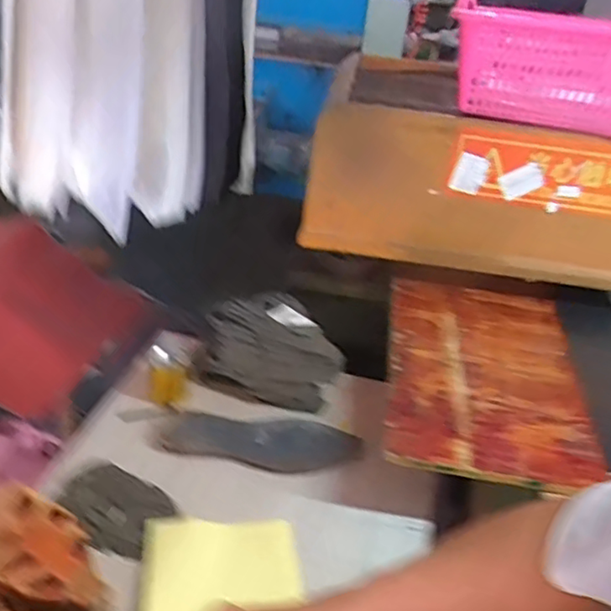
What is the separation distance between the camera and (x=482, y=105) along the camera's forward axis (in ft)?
3.777

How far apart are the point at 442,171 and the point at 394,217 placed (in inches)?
4.99

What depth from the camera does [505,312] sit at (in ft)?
4.015

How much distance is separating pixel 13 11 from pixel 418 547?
0.829 m

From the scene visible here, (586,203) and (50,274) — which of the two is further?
(50,274)

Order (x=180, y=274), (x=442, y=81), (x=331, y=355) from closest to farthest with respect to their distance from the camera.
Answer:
(x=331, y=355)
(x=442, y=81)
(x=180, y=274)

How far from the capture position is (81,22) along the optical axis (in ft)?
1.626

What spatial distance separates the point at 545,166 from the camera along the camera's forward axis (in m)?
1.127

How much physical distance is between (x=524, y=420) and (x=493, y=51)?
68.4cm

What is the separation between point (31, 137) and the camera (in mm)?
586

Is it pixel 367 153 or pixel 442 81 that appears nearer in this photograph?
pixel 367 153

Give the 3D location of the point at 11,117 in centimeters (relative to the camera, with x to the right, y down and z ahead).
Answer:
(-27.6, -17.6, 58.2)

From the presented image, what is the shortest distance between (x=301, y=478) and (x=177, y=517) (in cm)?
20.5

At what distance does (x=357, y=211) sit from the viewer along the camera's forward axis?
1.210 m

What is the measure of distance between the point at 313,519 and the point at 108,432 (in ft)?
1.195

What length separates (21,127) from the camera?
0.584 metres

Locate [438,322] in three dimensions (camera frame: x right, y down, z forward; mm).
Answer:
(250, 32, 1164)

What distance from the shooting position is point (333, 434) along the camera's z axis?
1065 mm

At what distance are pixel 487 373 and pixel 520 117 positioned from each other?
465 millimetres

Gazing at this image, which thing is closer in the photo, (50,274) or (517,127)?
(517,127)

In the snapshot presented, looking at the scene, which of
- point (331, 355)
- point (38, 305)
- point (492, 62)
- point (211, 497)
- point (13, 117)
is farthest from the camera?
point (38, 305)

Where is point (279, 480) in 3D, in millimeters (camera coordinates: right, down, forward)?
(-43, 282, 997)

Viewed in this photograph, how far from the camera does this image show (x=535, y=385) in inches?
40.77
